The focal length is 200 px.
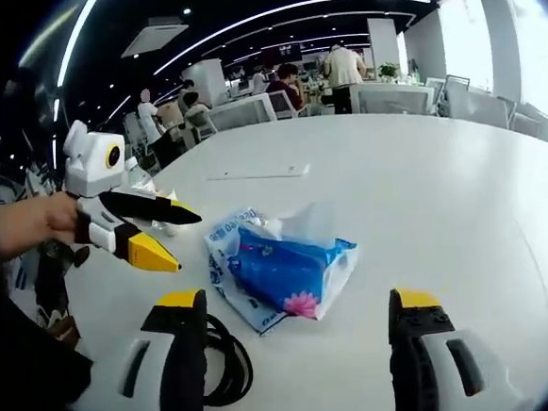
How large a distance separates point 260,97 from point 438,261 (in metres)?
1.115

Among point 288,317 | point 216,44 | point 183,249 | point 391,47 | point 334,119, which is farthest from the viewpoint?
point 216,44

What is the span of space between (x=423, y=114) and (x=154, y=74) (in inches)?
239.45

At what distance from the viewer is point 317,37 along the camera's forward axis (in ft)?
12.246

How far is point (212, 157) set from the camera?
74.3 centimetres

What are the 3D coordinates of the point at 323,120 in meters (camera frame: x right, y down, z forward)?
(0.224, -0.393, 0.833)

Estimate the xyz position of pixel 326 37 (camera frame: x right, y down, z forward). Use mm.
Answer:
(1261, -4417, 3667)

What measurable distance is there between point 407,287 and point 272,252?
0.171 m

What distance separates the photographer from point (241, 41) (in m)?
3.990

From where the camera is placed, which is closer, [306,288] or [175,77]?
[306,288]

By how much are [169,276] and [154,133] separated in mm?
2672

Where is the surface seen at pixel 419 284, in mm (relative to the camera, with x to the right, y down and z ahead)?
(176, 99, 182)

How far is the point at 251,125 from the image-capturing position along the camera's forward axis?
1.070m

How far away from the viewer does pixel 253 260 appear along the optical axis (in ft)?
0.705

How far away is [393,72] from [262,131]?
2.730 metres

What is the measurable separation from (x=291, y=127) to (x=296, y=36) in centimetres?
514.7

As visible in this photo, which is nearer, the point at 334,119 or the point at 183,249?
the point at 183,249

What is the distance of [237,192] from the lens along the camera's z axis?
46.7cm

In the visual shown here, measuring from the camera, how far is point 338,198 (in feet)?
1.178

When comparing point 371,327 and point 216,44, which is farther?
point 216,44

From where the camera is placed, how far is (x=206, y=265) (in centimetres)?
30.4

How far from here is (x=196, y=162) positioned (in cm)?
76.5

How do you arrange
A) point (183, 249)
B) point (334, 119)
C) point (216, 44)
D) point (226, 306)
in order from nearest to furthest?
point (226, 306), point (183, 249), point (334, 119), point (216, 44)
